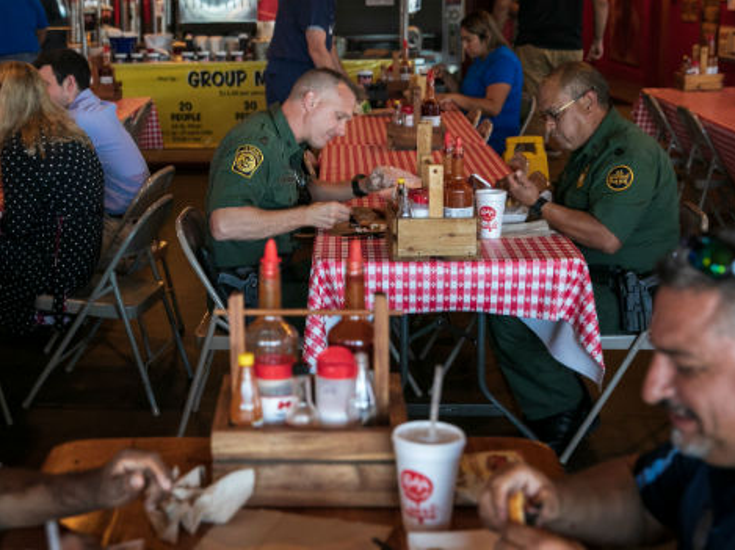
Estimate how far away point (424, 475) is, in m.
1.489
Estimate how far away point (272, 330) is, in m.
1.791
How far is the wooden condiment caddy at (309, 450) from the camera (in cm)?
157.5
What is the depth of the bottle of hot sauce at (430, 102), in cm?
547.7
